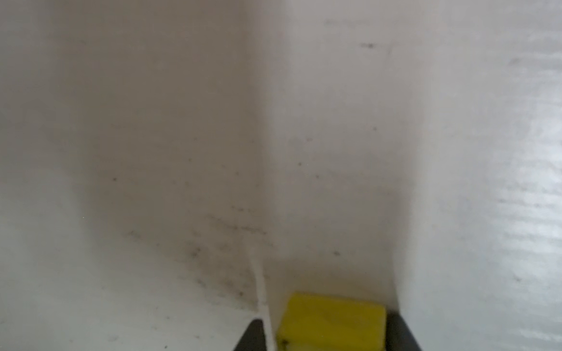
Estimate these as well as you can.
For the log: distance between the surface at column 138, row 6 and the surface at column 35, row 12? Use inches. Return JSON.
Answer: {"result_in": 1.2}
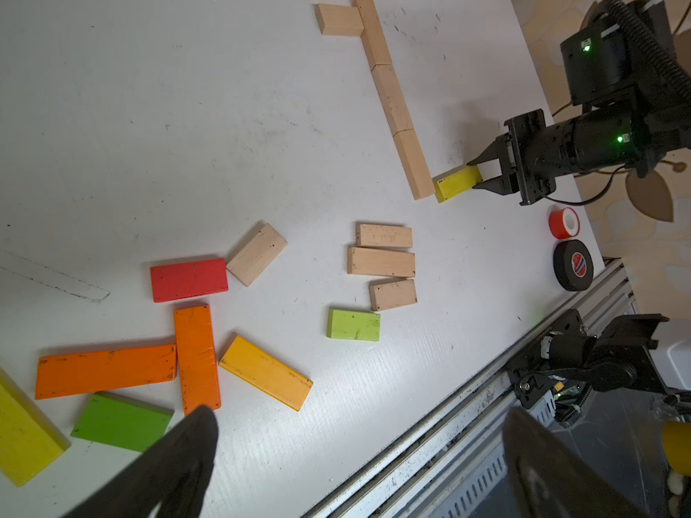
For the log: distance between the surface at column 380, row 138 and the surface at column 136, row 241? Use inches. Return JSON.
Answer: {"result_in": 11.8}
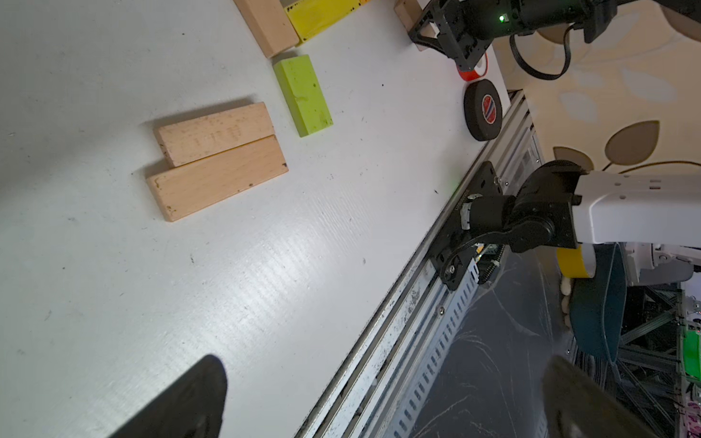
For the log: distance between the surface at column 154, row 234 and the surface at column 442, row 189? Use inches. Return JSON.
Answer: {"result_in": 12.4}
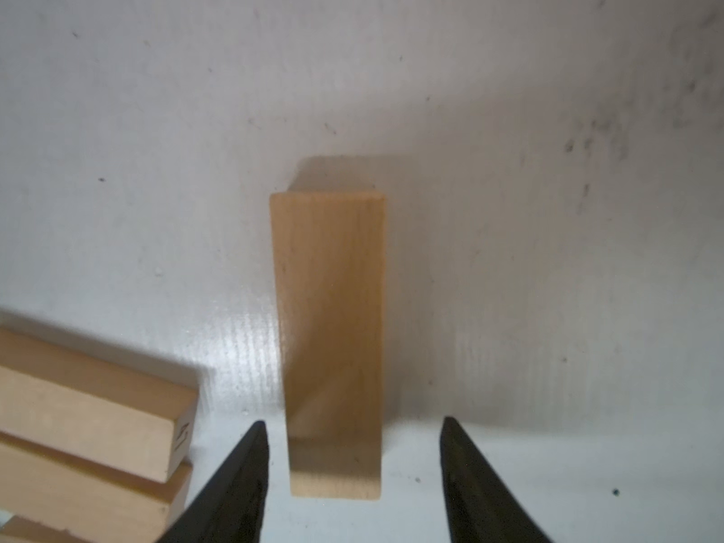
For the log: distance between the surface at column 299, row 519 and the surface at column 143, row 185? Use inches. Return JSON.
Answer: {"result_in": 5.2}
